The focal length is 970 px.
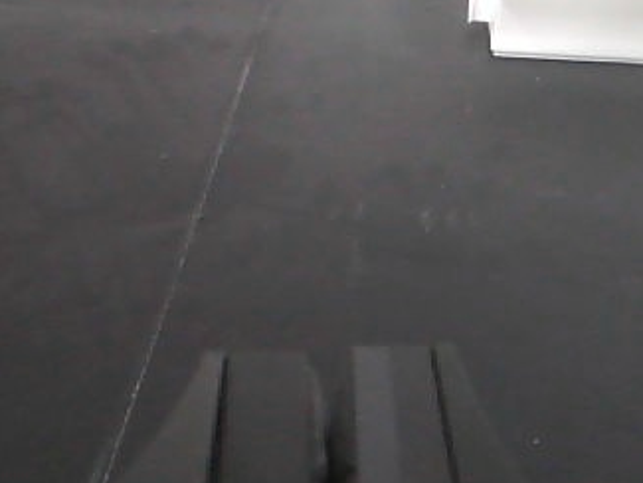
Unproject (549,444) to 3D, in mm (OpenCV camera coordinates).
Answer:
(72, 64, 316)

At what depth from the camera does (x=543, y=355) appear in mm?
349

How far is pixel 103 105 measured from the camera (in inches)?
19.29

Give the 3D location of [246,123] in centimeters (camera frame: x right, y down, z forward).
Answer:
(-3.7, -5.8, 47.7)

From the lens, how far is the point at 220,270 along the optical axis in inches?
15.10

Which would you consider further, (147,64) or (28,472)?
(147,64)

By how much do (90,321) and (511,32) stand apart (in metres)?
0.295

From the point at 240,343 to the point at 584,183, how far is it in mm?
185

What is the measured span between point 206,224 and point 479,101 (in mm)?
172

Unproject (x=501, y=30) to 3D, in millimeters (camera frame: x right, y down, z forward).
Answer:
(100, -116, 533)

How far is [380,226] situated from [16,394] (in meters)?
0.160

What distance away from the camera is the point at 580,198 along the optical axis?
43.2cm

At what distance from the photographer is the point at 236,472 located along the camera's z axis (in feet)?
0.297

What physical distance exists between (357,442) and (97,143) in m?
0.388

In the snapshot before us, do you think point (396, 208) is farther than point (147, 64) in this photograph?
No

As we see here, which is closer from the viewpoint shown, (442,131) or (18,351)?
(18,351)

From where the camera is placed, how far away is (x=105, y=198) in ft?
1.385

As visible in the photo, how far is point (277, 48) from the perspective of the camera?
550 millimetres

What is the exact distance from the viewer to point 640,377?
1.125ft

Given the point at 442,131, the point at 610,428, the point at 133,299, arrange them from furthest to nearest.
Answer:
the point at 442,131 > the point at 133,299 > the point at 610,428

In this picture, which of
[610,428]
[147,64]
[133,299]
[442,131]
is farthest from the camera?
[147,64]

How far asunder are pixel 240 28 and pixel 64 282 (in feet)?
0.804

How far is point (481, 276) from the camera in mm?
385
